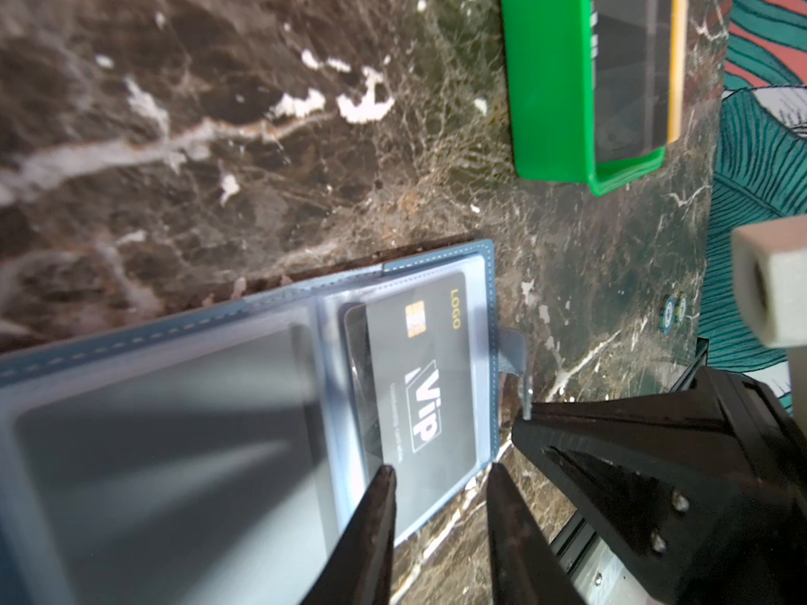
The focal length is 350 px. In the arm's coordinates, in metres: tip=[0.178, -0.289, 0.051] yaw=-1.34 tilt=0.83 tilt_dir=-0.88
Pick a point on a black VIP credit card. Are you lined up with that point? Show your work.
Black VIP credit card: pixel (415, 386)
Spot straight below the gripper: (370, 439)
Gap right in the picture ≈ 0.019 m
Gap up in the picture ≈ 0.012 m
Picture right, in the arm's axes = (cos(yaw), sin(yaw)) = (cos(-1.34), sin(-1.34)) = (0.229, -0.973)
Picture up, in the arm's axes = (-sin(yaw), cos(yaw)) = (0.973, 0.229)
Move = gap right · picture right + gap up · picture up = 0.019 · (0.229, -0.973) + 0.012 · (0.973, 0.229) = (0.016, -0.016) m
Goal = tip + move = (0.178, -0.289) + (0.016, -0.016) = (0.194, -0.305) m
Distance to move = √(0.016² + (-0.016)²) = 0.023 m
Lined up (within 0.02 m)? 0.023 ≥ 0.02, so no
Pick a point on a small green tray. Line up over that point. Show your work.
Small green tray: pixel (546, 11)
Spot straight below the gripper: (370, 439)
Gap right in the picture ≈ 0.068 m
Gap up in the picture ≈ 0.140 m
Picture right, in the arm's axes = (cos(yaw), sin(yaw)) = (cos(-1.34), sin(-1.34)) = (0.229, -0.973)
Picture up, in the arm's axes = (-sin(yaw), cos(yaw)) = (0.973, 0.229)
Move = gap right · picture right + gap up · picture up = 0.068 · (0.229, -0.973) + 0.140 · (0.973, 0.229) = (0.152, -0.034) m
Goal = tip + move = (0.178, -0.289) + (0.152, -0.034) = (0.330, -0.323) m
Distance to move = √(0.152² + (-0.034)²) = 0.156 m
Lined up already (within 0.02 m)? 0.156 ≥ 0.02, so no
